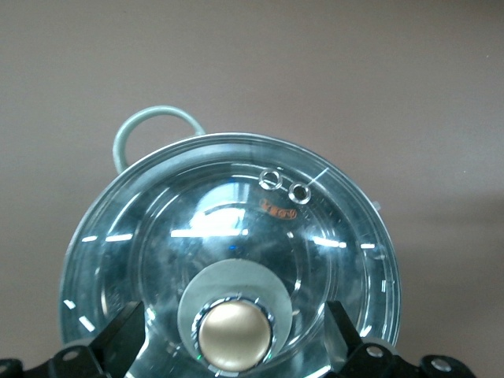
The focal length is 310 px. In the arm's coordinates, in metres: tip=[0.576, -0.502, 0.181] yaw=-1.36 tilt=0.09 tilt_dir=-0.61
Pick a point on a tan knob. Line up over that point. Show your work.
Tan knob: at (234, 337)
Going straight down, the gripper lands at: (235, 307)
Offset right in the image ≈ -0.001 m
Offset up in the image ≈ -0.014 m
Image right, in the arm's axes = (cos(yaw), sin(yaw)) = (cos(-1.36), sin(-1.36)) = (0.209, -0.978)
Image up, in the arm's axes = (-sin(yaw), cos(yaw)) = (0.978, 0.209)
Move = offset right × image right + offset up × image up = -0.001 × (0.209, -0.978) + (-0.014) × (0.978, 0.209) = (-0.014, -0.002) m
New position = tip + move = (0.576, -0.502) + (-0.014, -0.002) = (0.562, -0.504) m
Distance to move = √((-0.014)² + (-0.002)²) = 0.014 m
Already lined up (within 0.02 m)? 0.014 < 0.02, so yes
